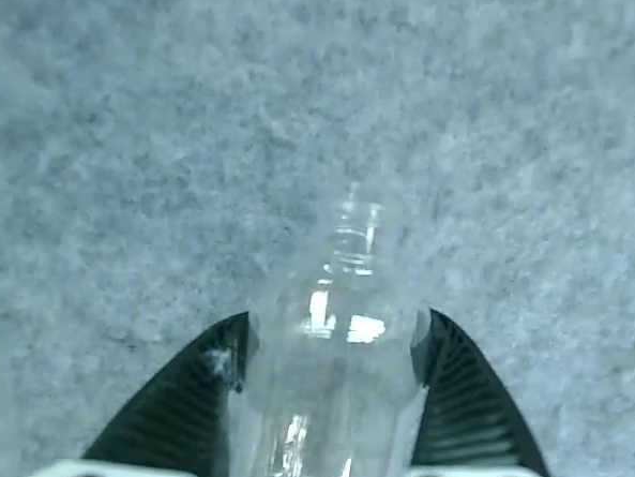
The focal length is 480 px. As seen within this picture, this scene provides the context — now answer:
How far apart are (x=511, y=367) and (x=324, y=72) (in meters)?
0.10

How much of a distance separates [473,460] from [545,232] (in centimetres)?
7.4

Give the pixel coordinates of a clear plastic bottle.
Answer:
[350, 258]

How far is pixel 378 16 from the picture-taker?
0.370 ft

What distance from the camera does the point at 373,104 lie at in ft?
0.39

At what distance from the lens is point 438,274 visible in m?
0.14

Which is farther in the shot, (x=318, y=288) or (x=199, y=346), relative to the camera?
(x=318, y=288)

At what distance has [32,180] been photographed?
12.7 centimetres

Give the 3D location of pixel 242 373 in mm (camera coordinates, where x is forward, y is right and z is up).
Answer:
(105, -16, -29)

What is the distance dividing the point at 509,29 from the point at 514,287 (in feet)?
0.22

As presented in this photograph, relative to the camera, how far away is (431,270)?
13.5 centimetres

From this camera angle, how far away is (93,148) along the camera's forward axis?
124 millimetres

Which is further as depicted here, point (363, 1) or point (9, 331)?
point (9, 331)

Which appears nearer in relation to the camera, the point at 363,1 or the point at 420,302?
the point at 363,1

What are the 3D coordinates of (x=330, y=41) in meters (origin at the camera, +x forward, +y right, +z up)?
(0.115, 0.003, 0.047)

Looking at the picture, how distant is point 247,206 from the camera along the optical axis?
0.13 metres

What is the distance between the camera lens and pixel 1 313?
14.1 cm

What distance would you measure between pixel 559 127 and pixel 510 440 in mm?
79
